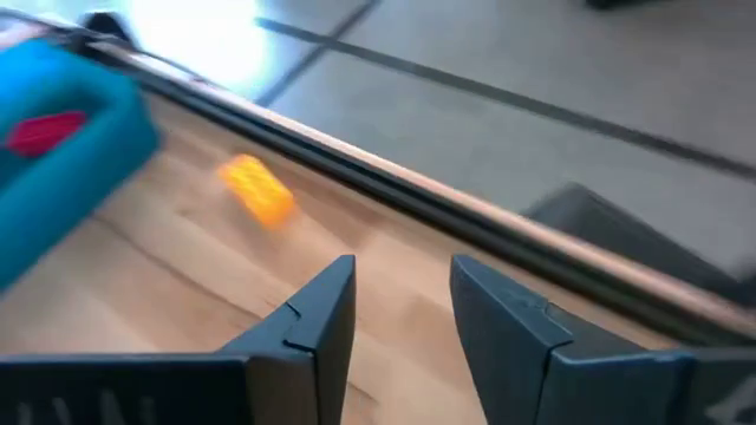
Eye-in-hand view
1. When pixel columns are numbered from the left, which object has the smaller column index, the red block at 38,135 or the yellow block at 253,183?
the red block
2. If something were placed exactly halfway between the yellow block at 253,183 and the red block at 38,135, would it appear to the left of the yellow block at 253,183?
yes
